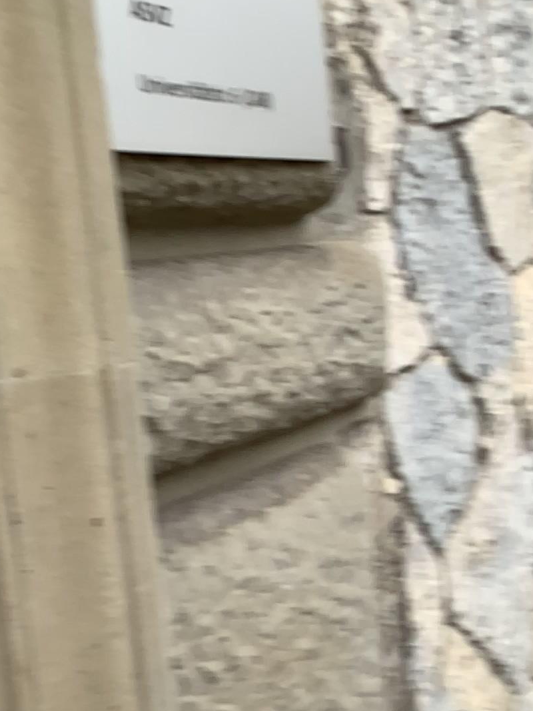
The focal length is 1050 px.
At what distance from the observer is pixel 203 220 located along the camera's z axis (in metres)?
1.12

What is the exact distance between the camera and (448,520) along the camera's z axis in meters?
1.67

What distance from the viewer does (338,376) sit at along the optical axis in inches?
47.3

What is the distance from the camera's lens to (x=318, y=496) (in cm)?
117

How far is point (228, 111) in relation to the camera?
1.02 meters

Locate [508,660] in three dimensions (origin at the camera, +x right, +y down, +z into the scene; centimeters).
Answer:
(44, 55, 188)

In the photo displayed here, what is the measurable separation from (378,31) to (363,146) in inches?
7.0

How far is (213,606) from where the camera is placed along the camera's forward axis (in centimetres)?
99

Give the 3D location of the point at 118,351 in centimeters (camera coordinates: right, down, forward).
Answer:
(-11, 0, 76)

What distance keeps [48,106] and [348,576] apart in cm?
68

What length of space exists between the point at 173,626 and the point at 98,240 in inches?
15.5

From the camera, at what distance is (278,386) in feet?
3.61

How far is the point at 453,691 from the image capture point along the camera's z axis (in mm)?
1665

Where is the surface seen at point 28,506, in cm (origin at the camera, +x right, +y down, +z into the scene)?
(-16, 10, 73)

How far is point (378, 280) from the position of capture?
4.35 ft
